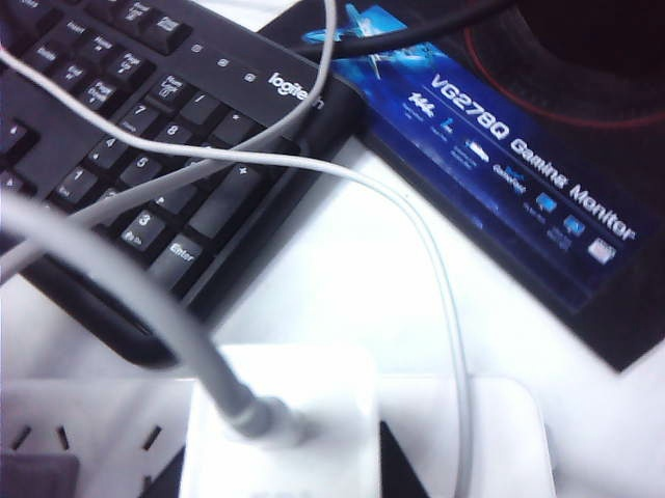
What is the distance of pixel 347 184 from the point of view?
8.75 inches

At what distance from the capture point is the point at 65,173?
203mm

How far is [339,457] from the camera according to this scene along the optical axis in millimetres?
75

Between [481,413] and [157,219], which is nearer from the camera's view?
[481,413]

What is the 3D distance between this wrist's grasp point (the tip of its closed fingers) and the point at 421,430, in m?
0.058

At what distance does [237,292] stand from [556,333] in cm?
13.1

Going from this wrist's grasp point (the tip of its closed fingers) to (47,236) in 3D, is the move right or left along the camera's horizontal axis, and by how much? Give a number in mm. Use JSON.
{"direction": "left", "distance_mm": 23}

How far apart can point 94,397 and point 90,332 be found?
4.1 cm

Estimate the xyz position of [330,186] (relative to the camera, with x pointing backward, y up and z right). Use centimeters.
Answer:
(-22.2, 2.9, -0.4)

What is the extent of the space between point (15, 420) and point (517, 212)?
200mm

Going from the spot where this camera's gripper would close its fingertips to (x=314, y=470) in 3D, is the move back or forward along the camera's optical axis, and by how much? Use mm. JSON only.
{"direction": "back", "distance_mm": 21}

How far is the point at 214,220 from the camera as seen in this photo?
18.9 cm

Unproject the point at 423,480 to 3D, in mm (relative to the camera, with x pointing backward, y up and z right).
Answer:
(-136, -67, 24)

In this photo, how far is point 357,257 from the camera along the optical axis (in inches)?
8.10

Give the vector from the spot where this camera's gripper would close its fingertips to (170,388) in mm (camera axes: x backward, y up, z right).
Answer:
(-59, -9, -46)

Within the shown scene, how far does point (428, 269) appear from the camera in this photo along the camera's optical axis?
20.3cm

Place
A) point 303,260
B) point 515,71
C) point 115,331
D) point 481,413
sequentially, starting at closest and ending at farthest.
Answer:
point 481,413 → point 115,331 → point 303,260 → point 515,71

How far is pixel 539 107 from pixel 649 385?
0.129 metres

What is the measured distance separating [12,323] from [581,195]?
24.6cm

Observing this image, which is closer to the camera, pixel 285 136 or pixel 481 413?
pixel 481 413

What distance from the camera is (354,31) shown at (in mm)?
251

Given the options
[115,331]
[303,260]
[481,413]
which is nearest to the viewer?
[481,413]

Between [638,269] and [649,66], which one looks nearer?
[638,269]

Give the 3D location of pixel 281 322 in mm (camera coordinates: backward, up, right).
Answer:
(-194, -31, -24)

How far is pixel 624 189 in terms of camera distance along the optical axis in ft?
0.675

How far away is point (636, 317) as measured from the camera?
0.184 metres

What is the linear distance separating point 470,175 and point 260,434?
6.70 inches
